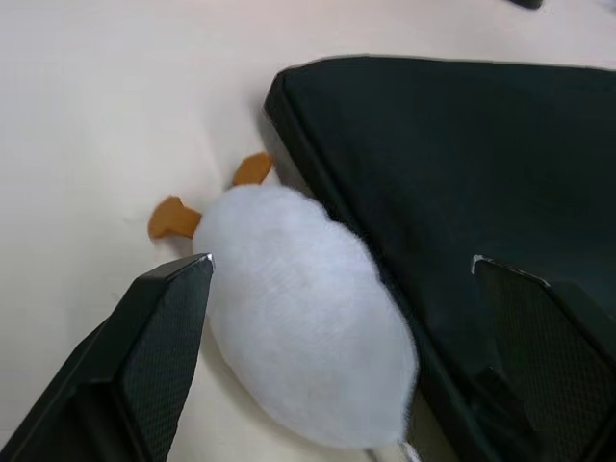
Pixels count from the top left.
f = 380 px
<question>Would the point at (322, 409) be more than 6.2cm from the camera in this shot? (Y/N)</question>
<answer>Y.</answer>
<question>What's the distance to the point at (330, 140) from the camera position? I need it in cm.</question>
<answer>It's roughly 18.4cm from the lens.</answer>
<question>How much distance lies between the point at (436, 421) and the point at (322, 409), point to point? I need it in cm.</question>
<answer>I get 5.5cm.</answer>
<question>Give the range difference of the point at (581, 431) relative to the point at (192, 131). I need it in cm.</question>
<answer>Estimated -14.9cm.</answer>
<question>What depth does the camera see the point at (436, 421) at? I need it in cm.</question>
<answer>Approximately 14.2cm.</answer>
